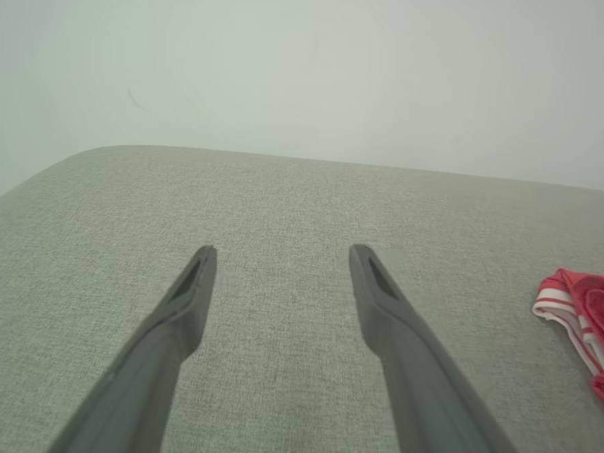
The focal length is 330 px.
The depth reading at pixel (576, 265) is 11in.
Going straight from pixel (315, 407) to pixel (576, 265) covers 10in.
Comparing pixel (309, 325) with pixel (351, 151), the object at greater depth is pixel (351, 151).
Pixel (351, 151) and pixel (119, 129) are 18in apart.
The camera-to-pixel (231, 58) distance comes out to 22in.
